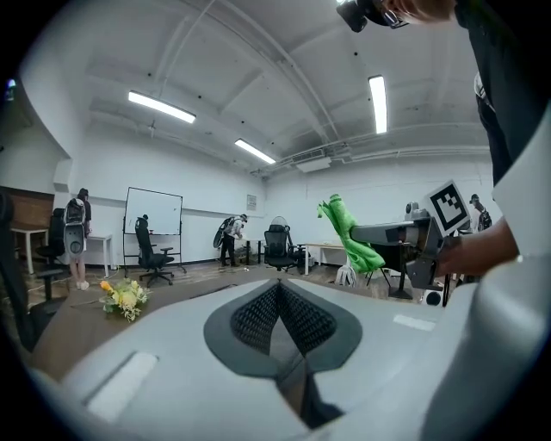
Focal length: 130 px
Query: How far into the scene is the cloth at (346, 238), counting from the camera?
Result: 0.21 metres.
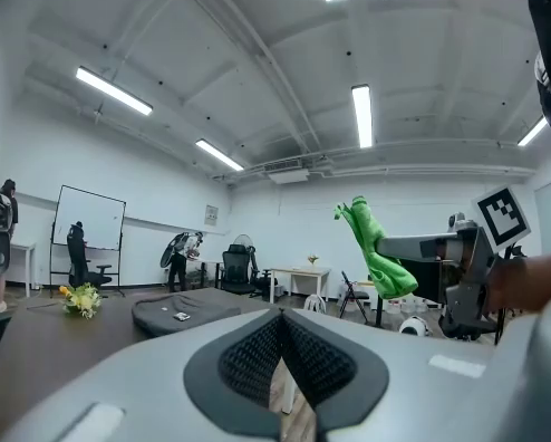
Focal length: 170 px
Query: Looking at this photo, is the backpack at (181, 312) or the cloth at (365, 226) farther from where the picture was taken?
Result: The backpack.
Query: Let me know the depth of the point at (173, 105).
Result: 2.18 metres.
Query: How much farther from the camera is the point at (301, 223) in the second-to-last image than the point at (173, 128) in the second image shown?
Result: 1.17 metres.
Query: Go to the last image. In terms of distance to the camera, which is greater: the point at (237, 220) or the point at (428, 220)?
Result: The point at (237, 220).
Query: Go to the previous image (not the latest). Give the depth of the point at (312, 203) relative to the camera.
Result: 3.74 metres.
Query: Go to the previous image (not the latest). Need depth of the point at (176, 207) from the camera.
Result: 2.41 metres.
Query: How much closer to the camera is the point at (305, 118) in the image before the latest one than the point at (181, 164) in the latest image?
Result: 1.26 metres.
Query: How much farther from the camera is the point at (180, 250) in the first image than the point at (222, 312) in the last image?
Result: 1.81 metres.
